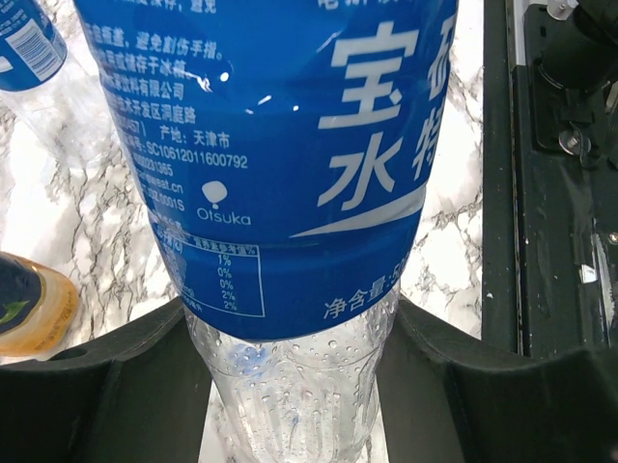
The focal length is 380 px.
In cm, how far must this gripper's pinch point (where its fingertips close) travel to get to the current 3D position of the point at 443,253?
20.9

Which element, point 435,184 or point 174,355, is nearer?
point 174,355

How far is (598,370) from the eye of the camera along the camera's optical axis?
3.4 cm

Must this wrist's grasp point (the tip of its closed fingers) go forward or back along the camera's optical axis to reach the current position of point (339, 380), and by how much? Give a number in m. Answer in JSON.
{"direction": "back", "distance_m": 0.050}

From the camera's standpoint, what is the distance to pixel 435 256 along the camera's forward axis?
320 mm

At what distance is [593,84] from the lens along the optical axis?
1.204 feet

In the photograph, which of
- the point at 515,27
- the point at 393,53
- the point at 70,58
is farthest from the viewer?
the point at 515,27

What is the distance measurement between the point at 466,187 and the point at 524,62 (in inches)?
7.10

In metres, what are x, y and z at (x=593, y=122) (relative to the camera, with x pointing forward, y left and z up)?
(0.366, -0.276, 0.112)

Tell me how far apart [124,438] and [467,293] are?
288 millimetres

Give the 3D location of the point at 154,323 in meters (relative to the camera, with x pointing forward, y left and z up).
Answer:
(0.095, 0.040, -0.022)

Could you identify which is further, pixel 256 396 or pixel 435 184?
pixel 435 184

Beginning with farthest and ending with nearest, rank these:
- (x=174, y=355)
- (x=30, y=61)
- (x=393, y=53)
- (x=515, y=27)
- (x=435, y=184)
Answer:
1. (x=515, y=27)
2. (x=435, y=184)
3. (x=30, y=61)
4. (x=174, y=355)
5. (x=393, y=53)

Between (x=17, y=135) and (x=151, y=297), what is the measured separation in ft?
0.708

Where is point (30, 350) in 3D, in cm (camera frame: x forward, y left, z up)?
(26.2, 19.7, -8.0)

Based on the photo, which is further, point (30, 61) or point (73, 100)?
point (73, 100)

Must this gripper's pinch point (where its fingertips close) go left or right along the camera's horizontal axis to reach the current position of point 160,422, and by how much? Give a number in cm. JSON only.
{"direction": "left", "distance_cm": 2.9}

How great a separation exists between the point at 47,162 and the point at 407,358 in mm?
382

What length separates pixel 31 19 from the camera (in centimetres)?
23.4

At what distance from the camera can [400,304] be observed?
4.41 inches

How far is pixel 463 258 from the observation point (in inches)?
12.58

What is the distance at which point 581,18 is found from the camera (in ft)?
1.110

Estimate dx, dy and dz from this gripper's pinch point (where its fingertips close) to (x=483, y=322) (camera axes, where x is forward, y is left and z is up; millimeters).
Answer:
(155, -145, -51)

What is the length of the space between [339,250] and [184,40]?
0.125ft

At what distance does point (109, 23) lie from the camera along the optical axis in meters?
0.050

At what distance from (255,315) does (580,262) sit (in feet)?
1.142

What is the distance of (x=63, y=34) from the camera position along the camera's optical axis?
0.406m
